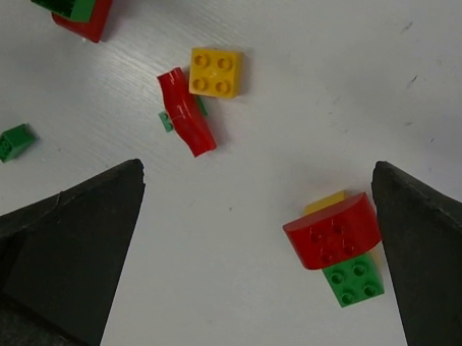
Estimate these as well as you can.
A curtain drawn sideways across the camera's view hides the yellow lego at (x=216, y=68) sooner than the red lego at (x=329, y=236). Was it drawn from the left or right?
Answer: left
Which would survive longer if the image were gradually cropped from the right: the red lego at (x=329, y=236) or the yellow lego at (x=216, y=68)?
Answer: the yellow lego
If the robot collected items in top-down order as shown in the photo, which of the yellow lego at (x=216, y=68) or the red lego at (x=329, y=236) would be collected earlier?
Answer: the yellow lego
